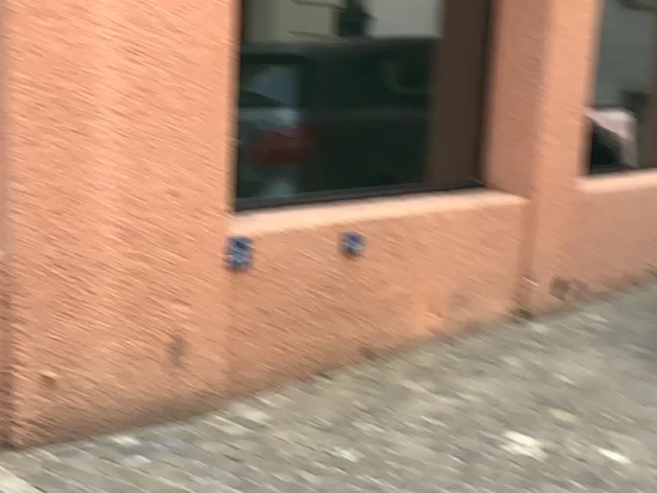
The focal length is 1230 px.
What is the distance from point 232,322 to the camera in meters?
4.39

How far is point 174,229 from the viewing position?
4.10 meters

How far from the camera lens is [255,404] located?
4.54m

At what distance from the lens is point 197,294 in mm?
4217

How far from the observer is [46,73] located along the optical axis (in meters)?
3.72

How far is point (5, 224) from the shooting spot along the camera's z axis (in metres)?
3.81

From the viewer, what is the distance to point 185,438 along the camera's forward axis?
4.07 meters
